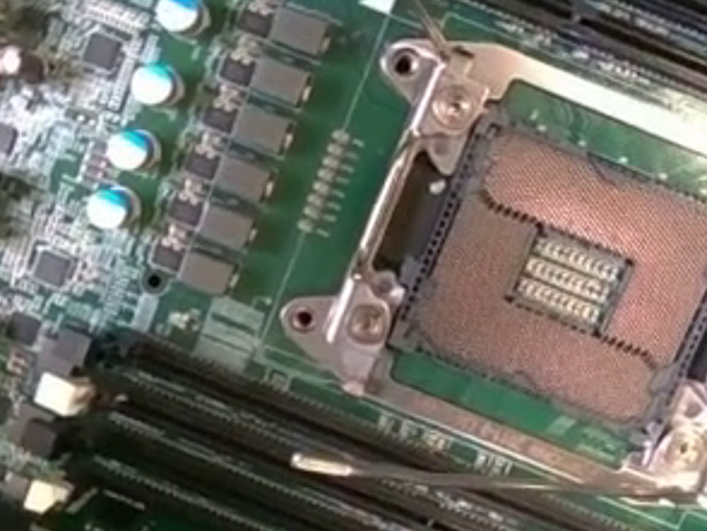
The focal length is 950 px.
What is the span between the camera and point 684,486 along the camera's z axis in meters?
0.194

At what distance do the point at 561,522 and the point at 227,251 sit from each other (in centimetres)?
9.0

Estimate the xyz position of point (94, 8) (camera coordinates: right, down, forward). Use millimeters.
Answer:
(-53, -53, 197)

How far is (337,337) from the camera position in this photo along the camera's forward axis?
0.195 metres

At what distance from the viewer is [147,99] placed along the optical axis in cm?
18.9

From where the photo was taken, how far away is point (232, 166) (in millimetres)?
192

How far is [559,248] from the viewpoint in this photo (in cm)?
19.6

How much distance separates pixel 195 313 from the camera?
0.659 feet

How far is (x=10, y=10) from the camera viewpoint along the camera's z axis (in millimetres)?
198

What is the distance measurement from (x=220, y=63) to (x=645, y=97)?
87mm

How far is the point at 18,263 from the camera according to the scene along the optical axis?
202 mm

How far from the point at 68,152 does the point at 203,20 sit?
4.0 centimetres

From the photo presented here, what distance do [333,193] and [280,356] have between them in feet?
0.119

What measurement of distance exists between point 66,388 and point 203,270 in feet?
0.118

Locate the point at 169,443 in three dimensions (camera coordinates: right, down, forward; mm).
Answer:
(-39, 38, 199)

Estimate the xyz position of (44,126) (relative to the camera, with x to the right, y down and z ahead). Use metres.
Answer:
(-0.065, -0.029, 0.200)

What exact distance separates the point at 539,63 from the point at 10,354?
12.7cm

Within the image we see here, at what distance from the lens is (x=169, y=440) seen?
19.9 cm
